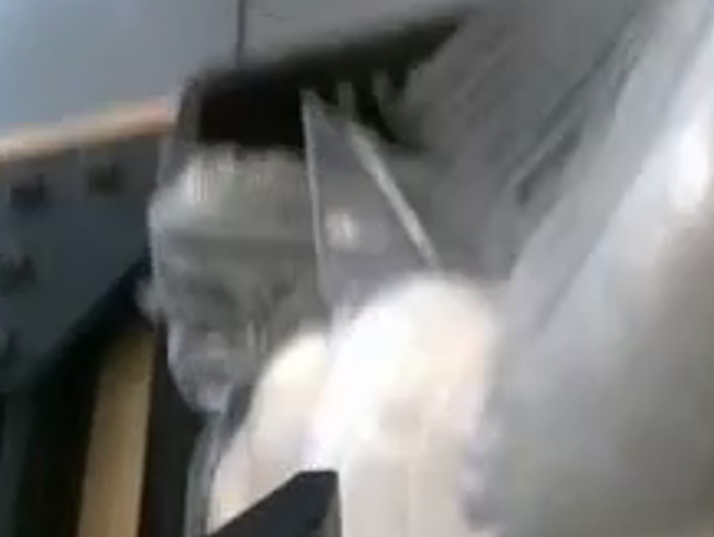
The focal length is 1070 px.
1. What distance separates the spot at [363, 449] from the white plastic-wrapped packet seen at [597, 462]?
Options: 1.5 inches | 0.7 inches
1.5 inches
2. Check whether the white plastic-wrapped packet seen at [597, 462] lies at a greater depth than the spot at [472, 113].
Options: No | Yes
No
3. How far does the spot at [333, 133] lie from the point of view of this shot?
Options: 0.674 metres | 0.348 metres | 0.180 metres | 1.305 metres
0.180 metres
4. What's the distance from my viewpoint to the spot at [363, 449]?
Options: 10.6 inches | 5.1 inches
5.1 inches
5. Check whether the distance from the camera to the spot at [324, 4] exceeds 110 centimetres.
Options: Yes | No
Yes
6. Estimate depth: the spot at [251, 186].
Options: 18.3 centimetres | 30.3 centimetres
18.3 centimetres
